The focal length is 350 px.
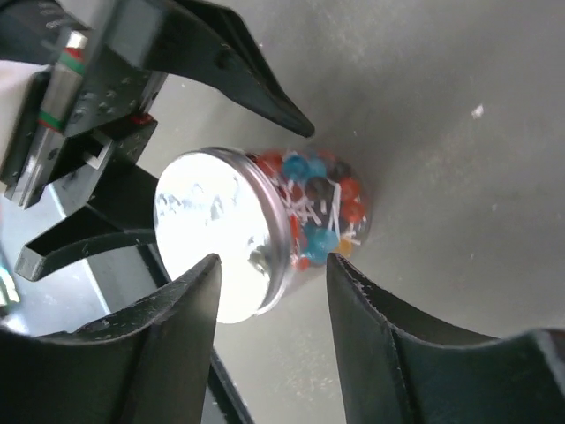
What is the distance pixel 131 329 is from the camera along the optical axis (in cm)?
7.3

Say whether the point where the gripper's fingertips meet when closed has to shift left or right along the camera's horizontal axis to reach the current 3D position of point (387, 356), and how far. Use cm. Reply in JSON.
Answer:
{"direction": "right", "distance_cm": 2.4}

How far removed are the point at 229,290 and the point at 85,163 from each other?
0.10 meters

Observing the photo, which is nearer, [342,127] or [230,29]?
[230,29]

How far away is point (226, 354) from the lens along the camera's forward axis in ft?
1.10

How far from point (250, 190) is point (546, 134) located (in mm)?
145

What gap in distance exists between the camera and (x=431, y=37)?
18.8 centimetres

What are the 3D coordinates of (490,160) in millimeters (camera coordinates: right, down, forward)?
(110, -29, 181)

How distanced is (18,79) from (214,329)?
0.10 meters

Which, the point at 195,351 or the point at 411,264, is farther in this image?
the point at 411,264

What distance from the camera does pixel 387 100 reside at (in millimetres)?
207

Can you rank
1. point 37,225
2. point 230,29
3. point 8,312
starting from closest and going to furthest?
point 230,29
point 37,225
point 8,312

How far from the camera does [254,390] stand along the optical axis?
0.32 metres

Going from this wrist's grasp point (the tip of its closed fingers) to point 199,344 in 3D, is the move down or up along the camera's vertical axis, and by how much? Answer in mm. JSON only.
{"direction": "down", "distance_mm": 19}

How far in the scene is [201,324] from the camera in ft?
0.35

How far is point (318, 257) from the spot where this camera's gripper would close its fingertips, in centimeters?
3.6

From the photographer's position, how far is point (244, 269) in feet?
0.50

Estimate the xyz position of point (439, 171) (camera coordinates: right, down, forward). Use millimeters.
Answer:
(89, -25, 196)

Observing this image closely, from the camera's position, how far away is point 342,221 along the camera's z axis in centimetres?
19.8

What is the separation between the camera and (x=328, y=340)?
0.854 ft

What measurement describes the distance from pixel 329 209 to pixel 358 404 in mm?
110

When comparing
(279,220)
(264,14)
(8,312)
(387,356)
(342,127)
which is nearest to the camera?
(387,356)

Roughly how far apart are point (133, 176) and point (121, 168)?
0.61 inches

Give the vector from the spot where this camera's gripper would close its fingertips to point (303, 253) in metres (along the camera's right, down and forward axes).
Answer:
(0.014, -0.002, 0.015)

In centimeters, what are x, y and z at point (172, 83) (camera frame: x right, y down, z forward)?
(-10.2, -12.1, 31.8)

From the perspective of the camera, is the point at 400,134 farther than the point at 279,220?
Yes

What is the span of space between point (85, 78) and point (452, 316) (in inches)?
8.55
